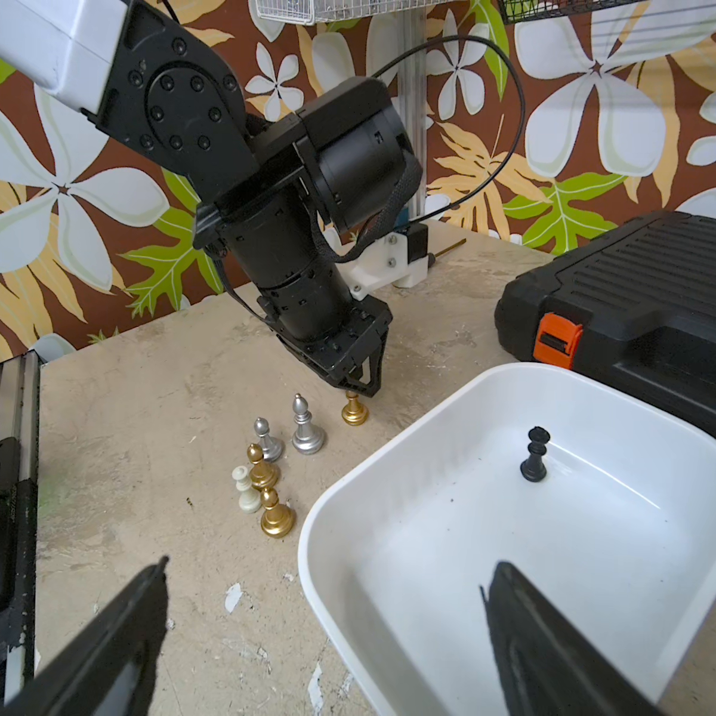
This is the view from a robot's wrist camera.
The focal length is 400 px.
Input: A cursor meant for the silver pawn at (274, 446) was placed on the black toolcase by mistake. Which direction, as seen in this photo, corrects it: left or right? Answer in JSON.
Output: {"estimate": "left"}
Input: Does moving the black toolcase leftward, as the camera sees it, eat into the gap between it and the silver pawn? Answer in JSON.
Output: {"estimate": "yes"}
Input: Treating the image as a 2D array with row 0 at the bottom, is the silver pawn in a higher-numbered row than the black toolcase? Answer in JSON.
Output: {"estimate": "no"}
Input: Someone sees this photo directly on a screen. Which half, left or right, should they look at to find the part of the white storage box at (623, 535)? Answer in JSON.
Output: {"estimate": "right"}
